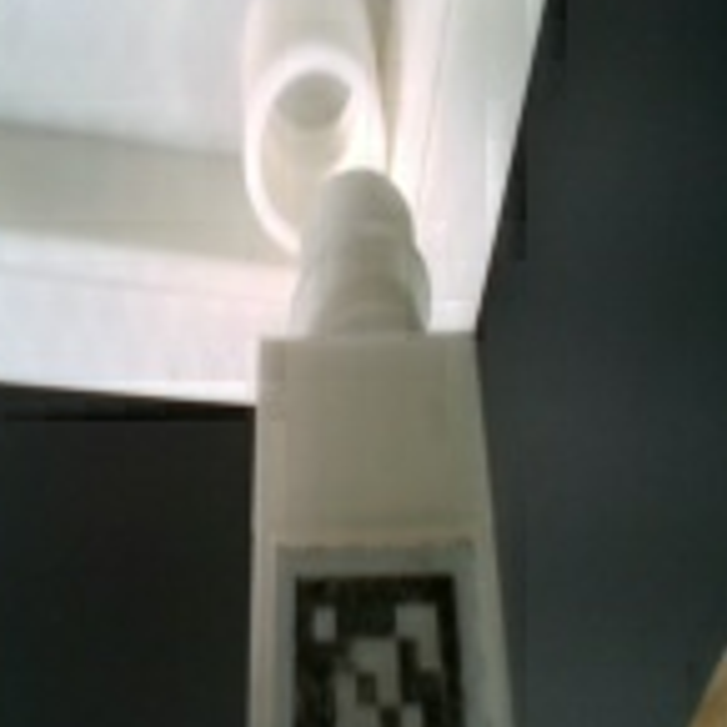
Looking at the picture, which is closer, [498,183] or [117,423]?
[498,183]

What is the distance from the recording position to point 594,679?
0.320 metres

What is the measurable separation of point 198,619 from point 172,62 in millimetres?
128

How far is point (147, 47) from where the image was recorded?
0.193 m

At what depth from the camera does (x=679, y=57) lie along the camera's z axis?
21.5cm

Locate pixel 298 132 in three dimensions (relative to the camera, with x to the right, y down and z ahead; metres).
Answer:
(-0.017, -0.033, 0.201)

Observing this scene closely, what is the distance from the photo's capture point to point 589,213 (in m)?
0.231

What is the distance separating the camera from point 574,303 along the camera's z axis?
243 millimetres

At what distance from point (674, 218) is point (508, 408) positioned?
58mm

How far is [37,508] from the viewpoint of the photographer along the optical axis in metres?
0.251

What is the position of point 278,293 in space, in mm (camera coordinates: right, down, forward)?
(-21, -10, 194)

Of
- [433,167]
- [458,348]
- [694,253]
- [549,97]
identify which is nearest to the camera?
[458,348]

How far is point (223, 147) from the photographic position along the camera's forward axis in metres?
0.206

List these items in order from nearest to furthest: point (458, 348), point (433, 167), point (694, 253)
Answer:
point (458, 348) < point (433, 167) < point (694, 253)

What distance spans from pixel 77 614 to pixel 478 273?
0.529ft

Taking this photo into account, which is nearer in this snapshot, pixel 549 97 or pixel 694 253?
pixel 549 97

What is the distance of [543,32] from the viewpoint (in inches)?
8.15

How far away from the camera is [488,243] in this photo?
0.195m

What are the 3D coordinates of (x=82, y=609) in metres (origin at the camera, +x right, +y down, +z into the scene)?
(-0.098, 0.048, 0.272)

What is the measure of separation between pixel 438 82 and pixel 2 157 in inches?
4.12

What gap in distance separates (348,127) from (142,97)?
52mm

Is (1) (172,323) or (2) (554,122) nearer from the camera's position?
(1) (172,323)

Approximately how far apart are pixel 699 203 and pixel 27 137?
18.4cm
